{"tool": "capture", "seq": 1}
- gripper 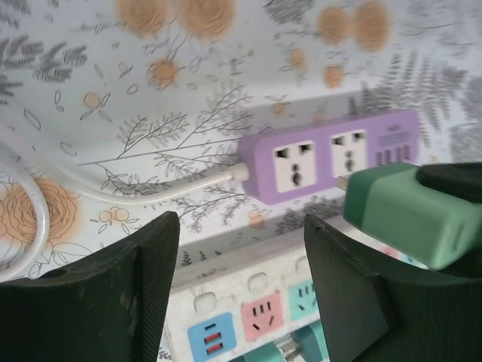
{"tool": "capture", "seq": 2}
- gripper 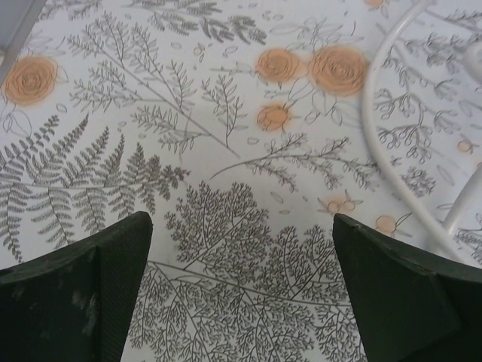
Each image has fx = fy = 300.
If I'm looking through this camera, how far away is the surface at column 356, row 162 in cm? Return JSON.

{"answer_cm": 17.8}

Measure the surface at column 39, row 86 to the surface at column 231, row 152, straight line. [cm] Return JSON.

{"answer_cm": 14.9}

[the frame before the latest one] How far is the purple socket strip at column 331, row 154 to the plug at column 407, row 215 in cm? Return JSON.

{"answer_cm": 11.9}

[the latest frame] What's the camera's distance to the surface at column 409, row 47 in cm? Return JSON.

{"answer_cm": 19.8}

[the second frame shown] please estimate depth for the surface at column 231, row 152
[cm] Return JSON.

{"answer_cm": 18.6}

